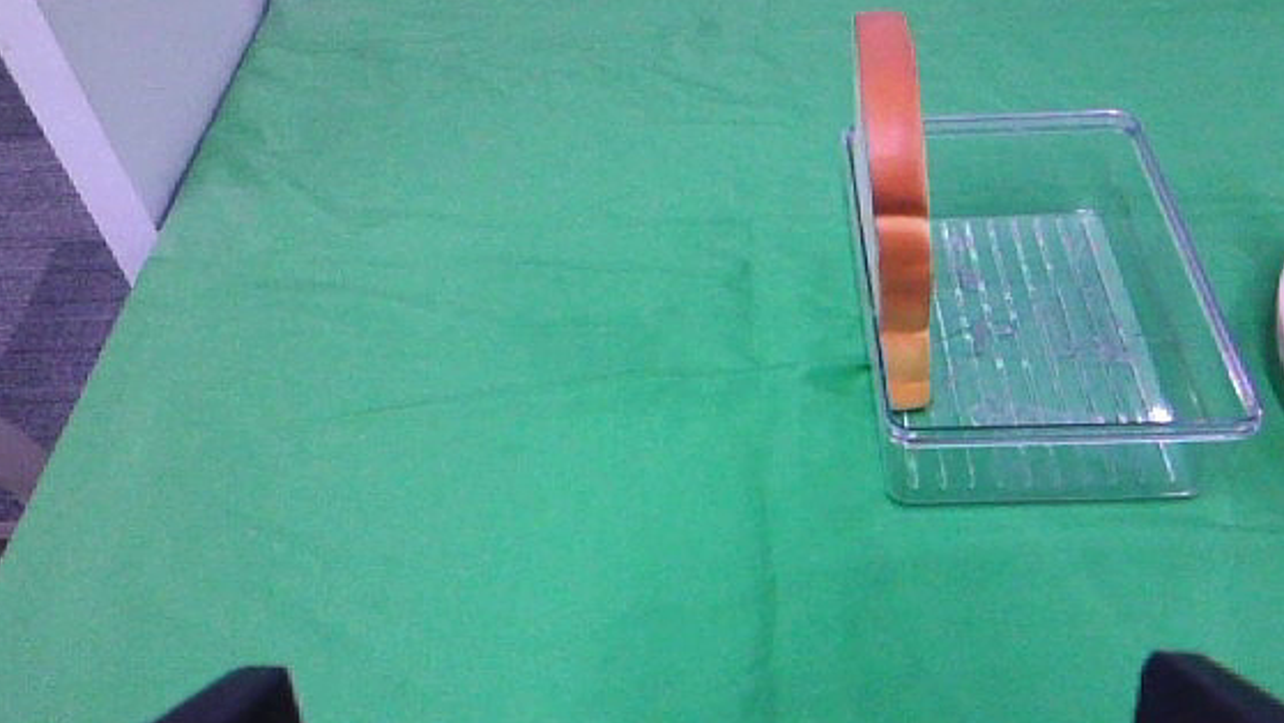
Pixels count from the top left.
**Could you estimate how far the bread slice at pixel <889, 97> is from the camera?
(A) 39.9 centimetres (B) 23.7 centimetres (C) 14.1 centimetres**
A

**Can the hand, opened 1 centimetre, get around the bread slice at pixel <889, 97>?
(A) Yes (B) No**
B

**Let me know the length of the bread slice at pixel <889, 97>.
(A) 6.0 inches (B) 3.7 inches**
A

